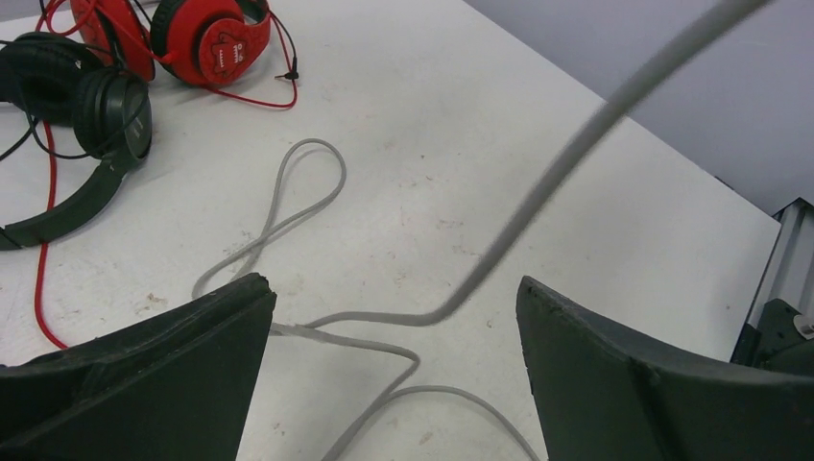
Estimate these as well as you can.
If the robot was trying to centre the black headphones at (60, 85), did its aim overshoot to the right?
yes
Turning the picture 90 degrees clockwise into portrait, which half would hold the black headphones at (60, 85), the top or bottom?
top
Suppose you stand behind the camera facing the same way. Which shoulder, left or right, is the red headphones at (204, 43) farther from?
right
